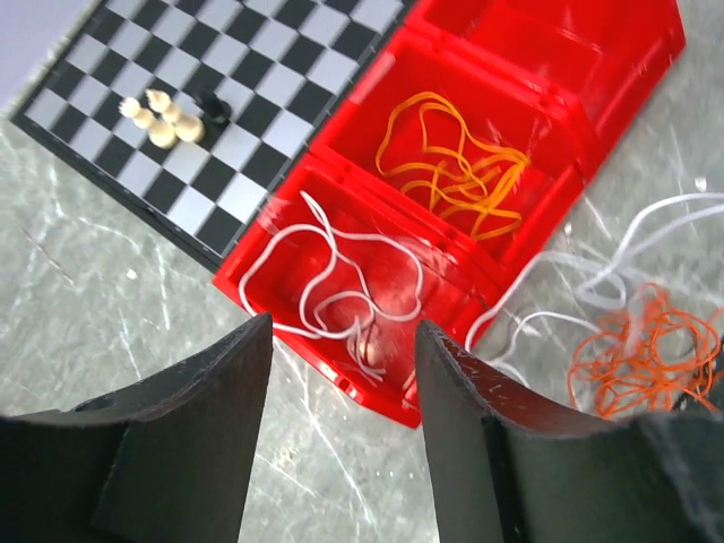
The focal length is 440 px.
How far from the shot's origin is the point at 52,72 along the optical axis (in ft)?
1.525

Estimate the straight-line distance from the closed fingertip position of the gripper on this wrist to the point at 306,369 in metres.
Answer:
0.239

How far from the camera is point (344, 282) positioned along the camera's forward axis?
37.8 centimetres

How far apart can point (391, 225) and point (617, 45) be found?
25.2 cm

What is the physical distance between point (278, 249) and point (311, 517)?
0.710 feet

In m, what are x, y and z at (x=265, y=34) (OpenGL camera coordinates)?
(-0.092, 0.231, -0.423)

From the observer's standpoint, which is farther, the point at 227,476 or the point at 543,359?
the point at 543,359

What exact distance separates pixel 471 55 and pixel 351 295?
0.204 meters

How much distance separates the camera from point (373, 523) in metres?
0.344

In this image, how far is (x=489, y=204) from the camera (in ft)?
1.068

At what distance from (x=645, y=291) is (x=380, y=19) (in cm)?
32.5

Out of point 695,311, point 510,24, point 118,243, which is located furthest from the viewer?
point 118,243

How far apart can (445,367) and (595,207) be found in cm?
32.0

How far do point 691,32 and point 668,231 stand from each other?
0.176m

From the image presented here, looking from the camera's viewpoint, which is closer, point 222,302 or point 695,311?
point 695,311

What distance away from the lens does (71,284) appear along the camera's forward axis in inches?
17.14

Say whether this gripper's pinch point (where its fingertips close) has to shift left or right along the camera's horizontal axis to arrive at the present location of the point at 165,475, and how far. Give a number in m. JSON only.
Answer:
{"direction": "left", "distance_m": 0.025}

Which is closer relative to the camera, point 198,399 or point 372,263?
point 198,399

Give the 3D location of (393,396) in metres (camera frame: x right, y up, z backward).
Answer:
(0.023, -0.088, -0.318)

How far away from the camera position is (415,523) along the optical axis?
13.32 inches

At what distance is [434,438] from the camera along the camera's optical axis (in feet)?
0.358

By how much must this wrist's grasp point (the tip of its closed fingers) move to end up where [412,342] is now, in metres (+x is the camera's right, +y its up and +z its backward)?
(0.048, -0.037, -0.211)

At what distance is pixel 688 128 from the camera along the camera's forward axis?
1.165 feet

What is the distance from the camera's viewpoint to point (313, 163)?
0.324 metres

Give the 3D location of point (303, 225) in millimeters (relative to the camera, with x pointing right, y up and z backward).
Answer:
(-43, 37, -340)

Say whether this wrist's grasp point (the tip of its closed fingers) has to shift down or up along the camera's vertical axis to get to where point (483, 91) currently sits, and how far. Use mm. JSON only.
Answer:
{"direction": "up", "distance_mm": 152}

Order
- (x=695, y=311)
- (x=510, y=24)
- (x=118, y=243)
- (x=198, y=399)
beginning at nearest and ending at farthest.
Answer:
(x=198, y=399) → (x=695, y=311) → (x=510, y=24) → (x=118, y=243)
